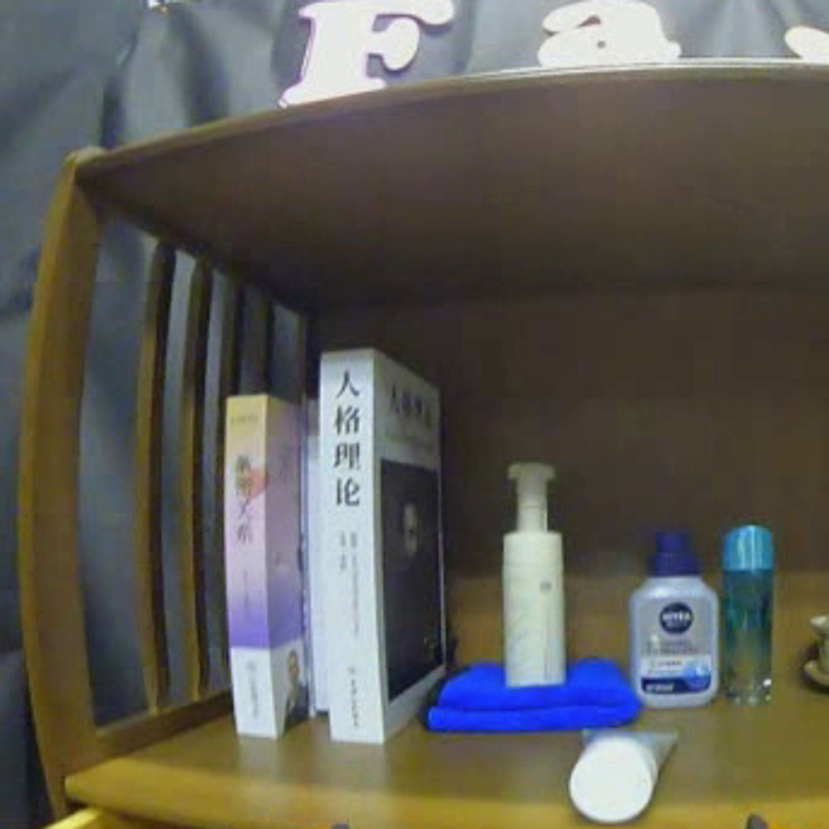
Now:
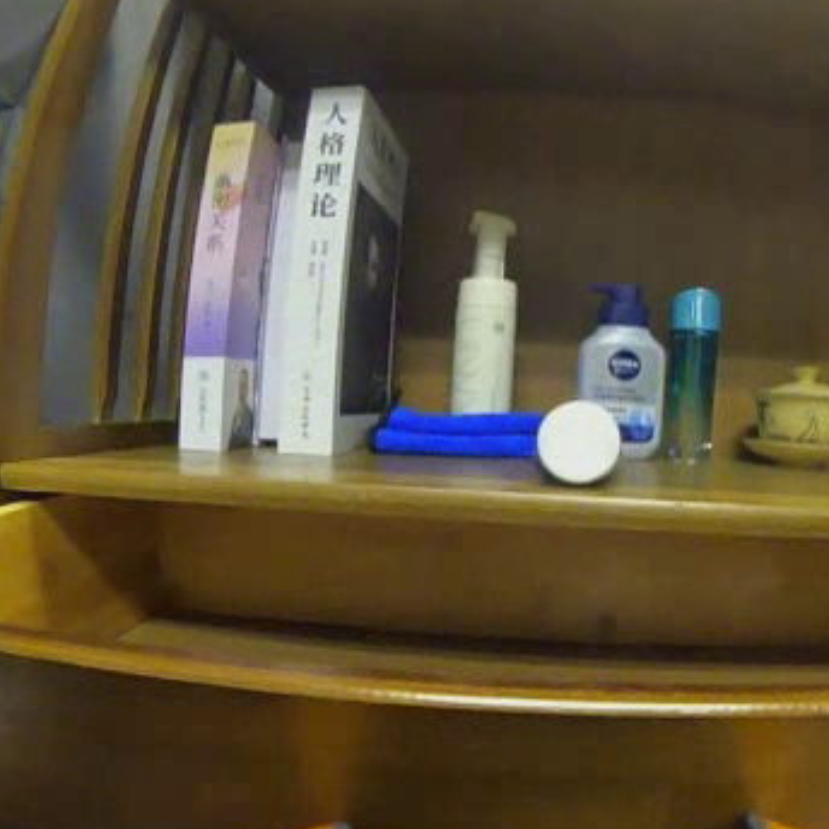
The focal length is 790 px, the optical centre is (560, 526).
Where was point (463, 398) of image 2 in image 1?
[517, 660]
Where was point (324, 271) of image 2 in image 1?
[356, 564]
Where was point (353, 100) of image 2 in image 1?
[363, 366]
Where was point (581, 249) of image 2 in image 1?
[627, 461]
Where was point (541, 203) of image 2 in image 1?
[580, 422]
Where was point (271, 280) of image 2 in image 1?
[307, 562]
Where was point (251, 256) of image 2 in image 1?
[284, 539]
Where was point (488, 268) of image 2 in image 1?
[530, 521]
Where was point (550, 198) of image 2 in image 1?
[590, 413]
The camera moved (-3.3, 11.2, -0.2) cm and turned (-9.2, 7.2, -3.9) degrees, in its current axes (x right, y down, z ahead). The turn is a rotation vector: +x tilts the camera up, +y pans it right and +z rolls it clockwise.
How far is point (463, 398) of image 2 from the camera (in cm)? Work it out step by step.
Match in image 1: (517, 660)
Lens distortion: too large to triangulate
Depth: about 53.5 cm
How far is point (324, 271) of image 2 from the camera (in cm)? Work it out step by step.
Match in image 1: (356, 564)
Lens distortion: too large to triangulate
Depth: about 42.5 cm
